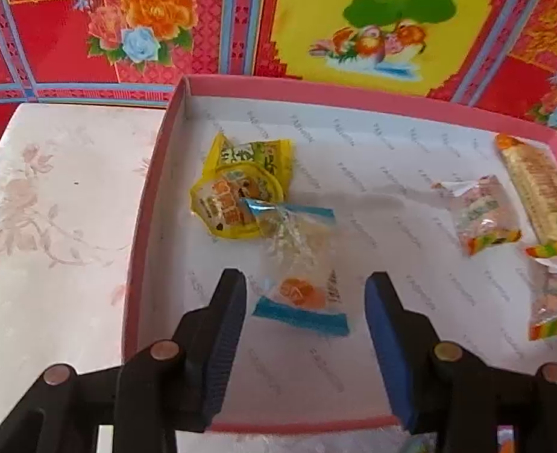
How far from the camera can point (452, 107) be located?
0.698ft

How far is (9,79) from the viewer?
0.618ft

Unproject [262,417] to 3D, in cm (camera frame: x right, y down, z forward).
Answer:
(-0.8, 8.0, 14.0)

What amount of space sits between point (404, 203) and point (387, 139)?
0.049 metres

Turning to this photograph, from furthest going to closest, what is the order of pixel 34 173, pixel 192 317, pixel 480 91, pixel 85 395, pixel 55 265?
pixel 480 91 → pixel 34 173 → pixel 55 265 → pixel 192 317 → pixel 85 395

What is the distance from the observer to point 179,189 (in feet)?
0.610

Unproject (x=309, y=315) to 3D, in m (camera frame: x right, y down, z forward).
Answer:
(0.012, 0.037, 0.149)

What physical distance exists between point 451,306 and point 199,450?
0.458ft

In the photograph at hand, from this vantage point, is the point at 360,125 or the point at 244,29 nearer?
the point at 244,29

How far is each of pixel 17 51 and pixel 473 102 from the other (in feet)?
0.992

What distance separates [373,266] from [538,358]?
4.60 inches

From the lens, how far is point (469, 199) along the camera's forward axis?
190 millimetres

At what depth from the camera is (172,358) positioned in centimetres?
7.5

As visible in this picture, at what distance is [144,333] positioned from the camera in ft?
0.453

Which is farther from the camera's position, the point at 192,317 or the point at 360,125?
the point at 360,125

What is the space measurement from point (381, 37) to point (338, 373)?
0.171 m

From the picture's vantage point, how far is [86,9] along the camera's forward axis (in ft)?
0.507

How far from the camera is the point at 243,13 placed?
0.165 metres

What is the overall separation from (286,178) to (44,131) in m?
0.156

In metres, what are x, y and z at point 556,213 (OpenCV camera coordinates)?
(0.180, -0.003, 0.190)

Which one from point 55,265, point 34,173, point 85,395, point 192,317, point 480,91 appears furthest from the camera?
point 480,91

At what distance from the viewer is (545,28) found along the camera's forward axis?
0.153 meters
